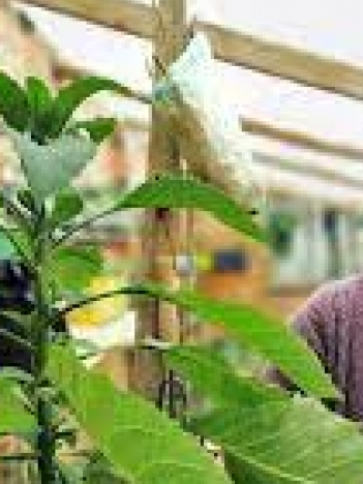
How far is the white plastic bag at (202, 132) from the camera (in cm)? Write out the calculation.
Opposite edges: (188, 39), (256, 210)
Physical size ≈ 22.7 cm
Size in pixels = √((256 - 188)² + (210 - 39)²) = 184 px
Focal length ≈ 1110 px
Depth = focal length · physical size / size in pixels = 1110 · 22.7 / 184 = 136.9 cm
